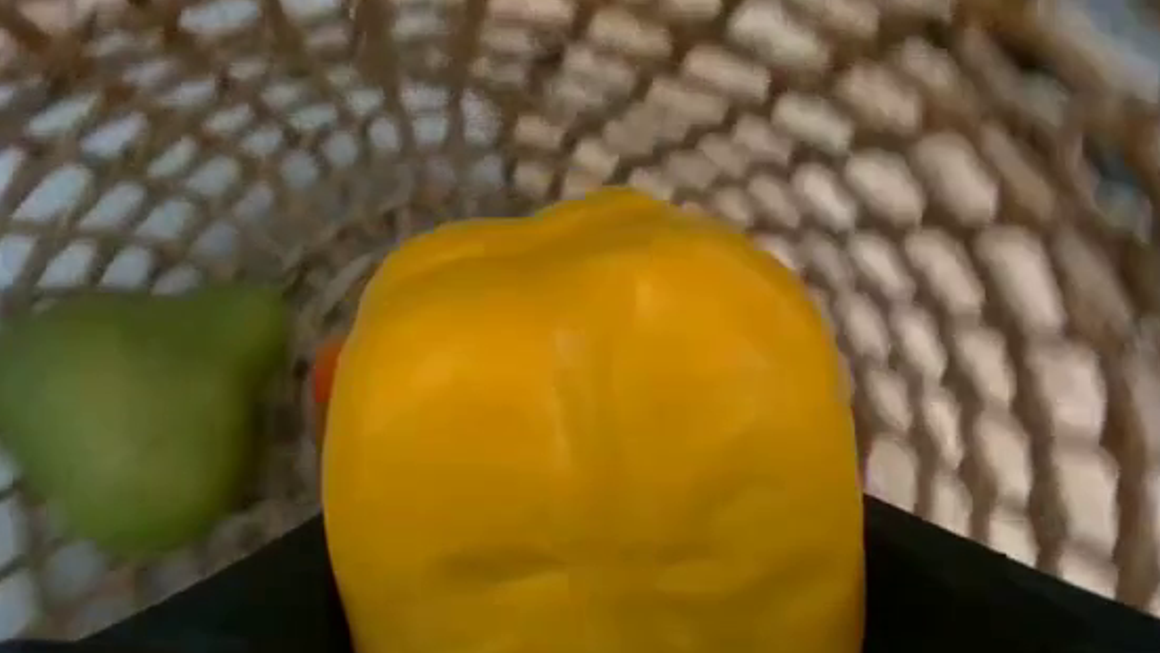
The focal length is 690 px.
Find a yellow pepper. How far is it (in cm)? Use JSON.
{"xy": [594, 462], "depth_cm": 6.9}
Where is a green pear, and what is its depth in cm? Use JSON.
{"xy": [131, 409], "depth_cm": 17.5}
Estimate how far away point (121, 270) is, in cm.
22.4
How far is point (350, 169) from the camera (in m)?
0.250
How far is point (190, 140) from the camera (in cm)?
20.9
